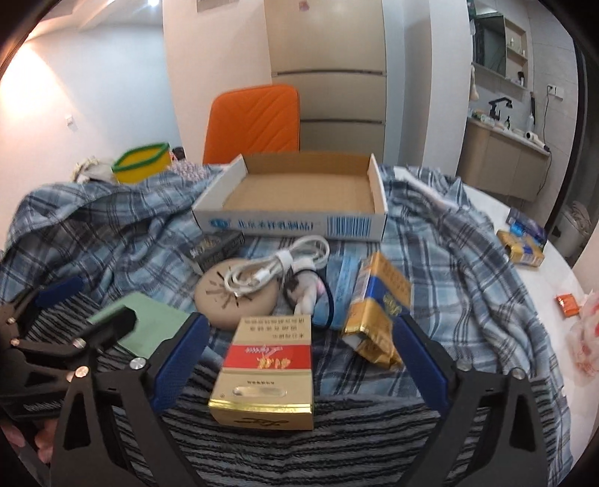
Q: Give me the depth of the spot at (332,406). Roughly is fine.
A: 11 centimeters.
Q: Along the camera's viewing axis, how much farther is the spot at (490,238) than the spot at (283,439)? Roughly is fine.
A: 11 centimeters.
Q: How distant is the spot at (224,290) from the spot at (410,85)? Roughly is fine.
A: 154 centimeters.
Q: what depth is the spot at (410,85) at
Roughly is fine.
A: 103 centimeters.
Q: Distance from camera: which is greater, the spot at (251,317) or the spot at (224,290)?
A: The spot at (224,290).
Q: what is distance of the spot at (399,114) to the camera
Roughly is fine.
A: 128 centimeters.
